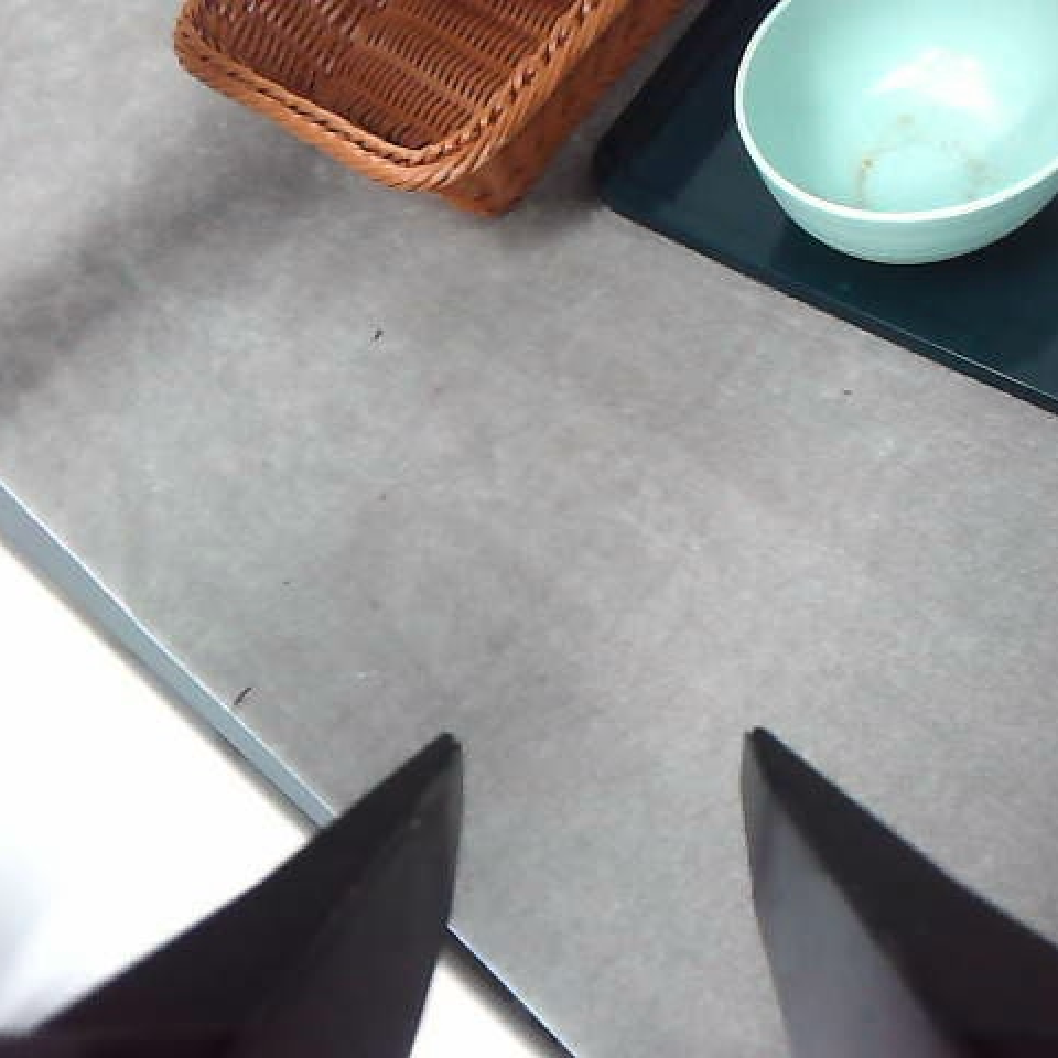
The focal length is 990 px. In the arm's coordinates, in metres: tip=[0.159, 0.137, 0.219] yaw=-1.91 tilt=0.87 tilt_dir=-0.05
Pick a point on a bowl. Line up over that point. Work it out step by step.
Bowl: pixel (929, 120)
Spot straight below the gripper: (807, 909)
Offset right in the image ≈ 0.071 m
Offset up in the image ≈ 0.276 m
Image right, in the arm's axes = (cos(yaw), sin(yaw)) = (cos(-1.91), sin(-1.91)) = (-0.333, -0.943)
Image up, in the arm's axes = (-sin(yaw), cos(yaw)) = (0.943, -0.333)
Move = offset right · image right + offset up · image up = 0.071 · (-0.333, -0.943) + 0.276 · (0.943, -0.333) = (0.237, -0.159) m
Goal = tip + move = (0.159, 0.137) + (0.237, -0.159) = (0.396, -0.022) m
Length of the move = √(0.237² + (-0.159)²) = 0.285 m
Lined up to begin with (within 0.02 m)? 0.285 ≥ 0.02, so no
